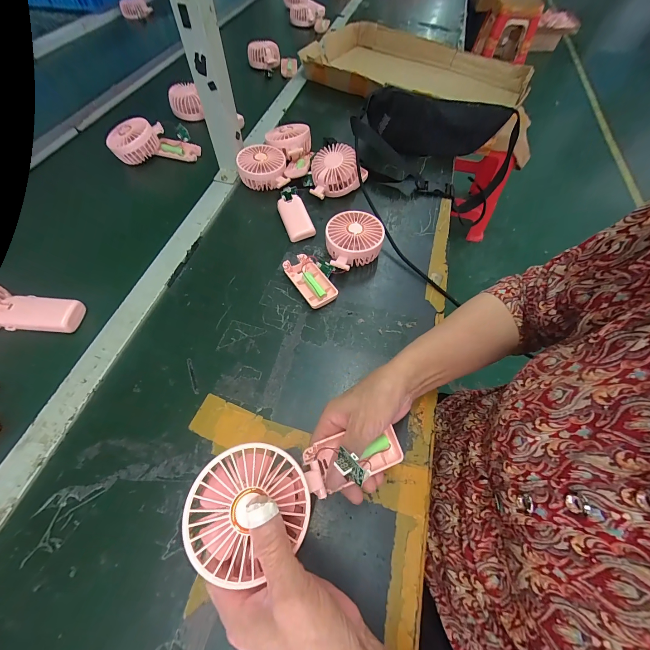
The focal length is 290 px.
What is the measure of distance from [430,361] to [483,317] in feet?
0.277

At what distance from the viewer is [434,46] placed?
2.729 feet

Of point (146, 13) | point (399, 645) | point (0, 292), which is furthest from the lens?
point (146, 13)

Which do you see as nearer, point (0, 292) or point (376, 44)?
point (0, 292)

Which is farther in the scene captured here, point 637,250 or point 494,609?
point 494,609

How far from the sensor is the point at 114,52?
102.1 centimetres

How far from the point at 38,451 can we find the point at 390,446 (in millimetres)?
372

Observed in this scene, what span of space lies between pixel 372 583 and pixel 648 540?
20.6 cm

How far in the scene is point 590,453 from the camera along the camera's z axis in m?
0.184

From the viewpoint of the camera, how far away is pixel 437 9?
1133mm

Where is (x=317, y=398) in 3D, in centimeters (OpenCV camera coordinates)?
(-0.9, 8.8, 34.5)

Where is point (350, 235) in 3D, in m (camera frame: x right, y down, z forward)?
(0.037, -0.133, 0.425)

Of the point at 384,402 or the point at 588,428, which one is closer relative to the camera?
the point at 588,428

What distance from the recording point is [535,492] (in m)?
0.210

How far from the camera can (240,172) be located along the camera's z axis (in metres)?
0.530

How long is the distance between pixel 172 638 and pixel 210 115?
65.8 cm

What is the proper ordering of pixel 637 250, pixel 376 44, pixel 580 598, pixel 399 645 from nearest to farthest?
pixel 580 598
pixel 637 250
pixel 399 645
pixel 376 44

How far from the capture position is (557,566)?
183mm

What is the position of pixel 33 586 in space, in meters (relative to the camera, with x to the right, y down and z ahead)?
(-0.261, 0.235, 0.258)

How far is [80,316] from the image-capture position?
39.2 cm

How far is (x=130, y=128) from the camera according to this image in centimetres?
55.3

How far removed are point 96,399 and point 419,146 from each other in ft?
2.229

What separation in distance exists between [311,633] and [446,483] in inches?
8.69
